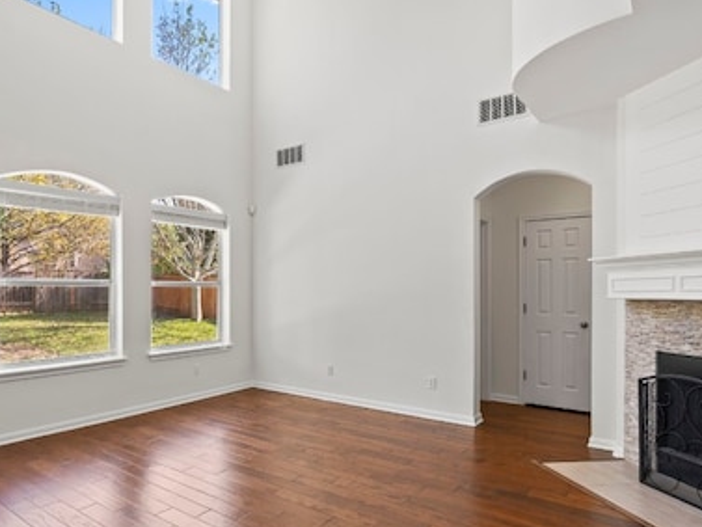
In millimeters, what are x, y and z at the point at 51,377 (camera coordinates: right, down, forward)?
(-2712, 1025, 3986)

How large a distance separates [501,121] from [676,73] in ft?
4.49

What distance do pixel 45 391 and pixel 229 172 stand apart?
3.34 metres

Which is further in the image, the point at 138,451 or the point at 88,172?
the point at 88,172

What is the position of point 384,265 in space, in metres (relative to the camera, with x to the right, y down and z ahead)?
(0.31, 0.04, 5.39)

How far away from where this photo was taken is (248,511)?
8.93ft

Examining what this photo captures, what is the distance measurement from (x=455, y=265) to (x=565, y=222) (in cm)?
152

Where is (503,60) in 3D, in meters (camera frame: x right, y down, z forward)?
(1.30, -1.80, 4.87)

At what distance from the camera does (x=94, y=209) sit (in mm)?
4488

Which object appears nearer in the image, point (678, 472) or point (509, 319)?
point (678, 472)

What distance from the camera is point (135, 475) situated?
3.12 meters

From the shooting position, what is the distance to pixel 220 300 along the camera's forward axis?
6007mm

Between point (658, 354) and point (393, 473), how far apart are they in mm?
2032

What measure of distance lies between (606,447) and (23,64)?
229 inches

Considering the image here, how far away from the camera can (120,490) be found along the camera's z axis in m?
2.87

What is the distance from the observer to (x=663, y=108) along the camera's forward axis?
3.85 metres

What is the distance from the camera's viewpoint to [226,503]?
2.79 m

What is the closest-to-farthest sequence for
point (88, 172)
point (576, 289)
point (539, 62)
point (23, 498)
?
1. point (23, 498)
2. point (539, 62)
3. point (88, 172)
4. point (576, 289)

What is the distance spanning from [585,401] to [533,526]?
118 inches

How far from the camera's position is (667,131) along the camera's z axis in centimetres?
382

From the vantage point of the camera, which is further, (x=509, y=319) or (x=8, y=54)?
(x=509, y=319)

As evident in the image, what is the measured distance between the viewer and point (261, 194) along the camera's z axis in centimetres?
632

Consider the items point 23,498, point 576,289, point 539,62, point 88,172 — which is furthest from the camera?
point 576,289
